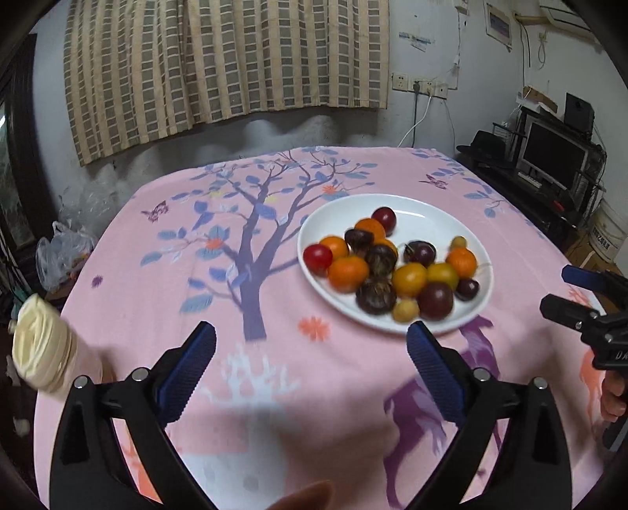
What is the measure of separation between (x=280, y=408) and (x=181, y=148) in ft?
3.53

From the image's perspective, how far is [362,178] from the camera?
49.3 centimetres

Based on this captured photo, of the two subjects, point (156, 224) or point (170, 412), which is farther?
point (156, 224)

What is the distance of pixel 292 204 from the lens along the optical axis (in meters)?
0.41

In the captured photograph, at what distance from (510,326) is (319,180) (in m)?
0.42

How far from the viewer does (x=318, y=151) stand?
0.58 metres

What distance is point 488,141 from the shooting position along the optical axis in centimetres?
86.2

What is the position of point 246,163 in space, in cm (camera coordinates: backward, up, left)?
(-56.5, 24.2, 16.3)

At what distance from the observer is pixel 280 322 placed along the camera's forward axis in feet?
0.80

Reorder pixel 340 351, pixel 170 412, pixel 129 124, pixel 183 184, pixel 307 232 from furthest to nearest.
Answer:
pixel 129 124 → pixel 183 184 → pixel 307 232 → pixel 340 351 → pixel 170 412

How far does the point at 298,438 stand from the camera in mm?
158

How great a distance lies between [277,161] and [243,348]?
18.27 inches

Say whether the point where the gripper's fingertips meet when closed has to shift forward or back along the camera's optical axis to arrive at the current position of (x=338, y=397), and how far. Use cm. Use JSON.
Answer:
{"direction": "forward", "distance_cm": 5.4}

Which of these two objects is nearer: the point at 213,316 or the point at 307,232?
the point at 213,316

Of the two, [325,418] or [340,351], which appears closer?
[325,418]

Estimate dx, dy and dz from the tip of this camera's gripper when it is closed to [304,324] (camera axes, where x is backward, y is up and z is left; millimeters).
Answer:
(-111, -33, 6)

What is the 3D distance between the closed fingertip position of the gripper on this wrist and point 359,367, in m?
0.11

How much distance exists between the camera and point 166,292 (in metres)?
0.27

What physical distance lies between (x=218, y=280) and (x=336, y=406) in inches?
7.98

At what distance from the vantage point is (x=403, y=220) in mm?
361

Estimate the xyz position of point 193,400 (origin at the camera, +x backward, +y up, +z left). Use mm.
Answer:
(-176, -132, 109)

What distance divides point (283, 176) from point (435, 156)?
458 millimetres

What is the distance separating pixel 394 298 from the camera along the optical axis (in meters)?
0.23

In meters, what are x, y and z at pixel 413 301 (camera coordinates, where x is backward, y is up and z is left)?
(-0.222, -0.043, -0.102)

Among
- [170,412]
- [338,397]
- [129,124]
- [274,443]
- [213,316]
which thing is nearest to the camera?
[170,412]

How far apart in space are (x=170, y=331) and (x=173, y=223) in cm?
22.9

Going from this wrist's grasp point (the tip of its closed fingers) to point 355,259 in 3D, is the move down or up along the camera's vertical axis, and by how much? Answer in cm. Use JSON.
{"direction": "up", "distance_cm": 3.3}
